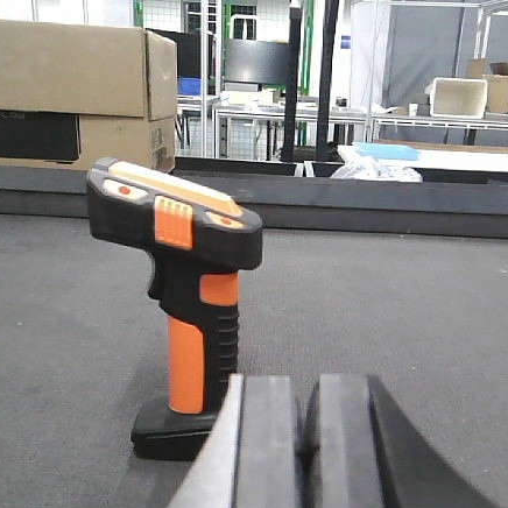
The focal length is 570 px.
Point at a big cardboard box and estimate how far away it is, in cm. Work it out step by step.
Position in the image: (28, 93)
Opposite edges: (49, 166), (55, 24)
Size in pixels = √((55 − 49)² + (166 − 24)²) = 142 px
Physical size ≈ 21.8 cm
Distance = focal length × physical size ÷ size in pixels = 570 × 21.8 ÷ 142 = 87.5 cm
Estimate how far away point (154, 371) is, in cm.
48.4
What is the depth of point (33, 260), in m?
0.73
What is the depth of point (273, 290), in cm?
68.3
